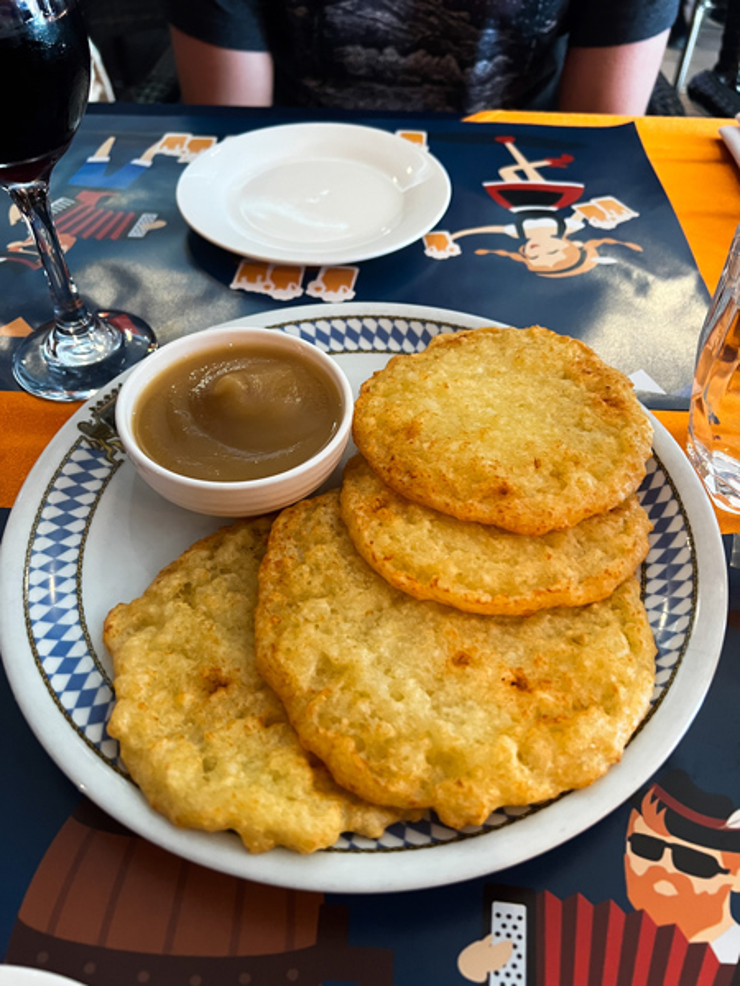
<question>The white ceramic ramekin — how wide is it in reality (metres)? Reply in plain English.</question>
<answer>0.095 m wide.</answer>
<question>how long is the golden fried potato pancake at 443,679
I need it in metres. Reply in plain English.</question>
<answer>0.140 m.</answer>
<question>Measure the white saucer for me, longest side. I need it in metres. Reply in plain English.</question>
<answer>That's around 0.159 m.</answer>
